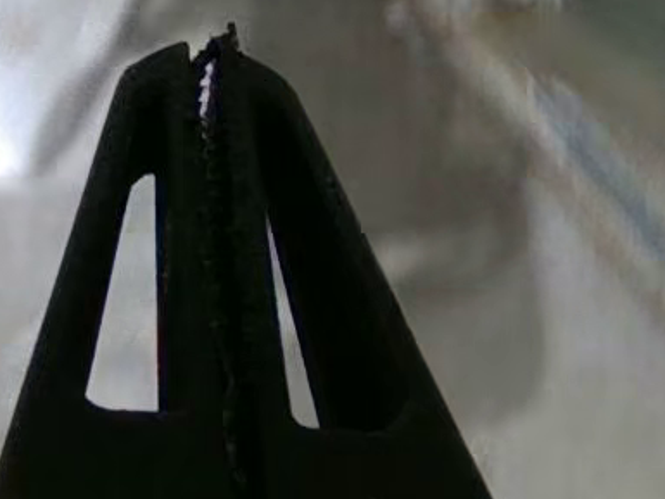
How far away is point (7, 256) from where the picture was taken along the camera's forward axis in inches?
20.97

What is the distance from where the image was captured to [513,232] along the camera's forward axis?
0.581 meters

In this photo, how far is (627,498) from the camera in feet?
2.143

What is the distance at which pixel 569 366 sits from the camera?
0.619 meters

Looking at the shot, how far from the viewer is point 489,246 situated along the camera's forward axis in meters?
0.582

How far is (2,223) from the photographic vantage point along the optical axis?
1.717 ft

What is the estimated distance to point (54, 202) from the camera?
52.5 cm

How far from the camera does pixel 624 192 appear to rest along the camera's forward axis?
1.764 feet

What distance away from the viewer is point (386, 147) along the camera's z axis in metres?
0.549
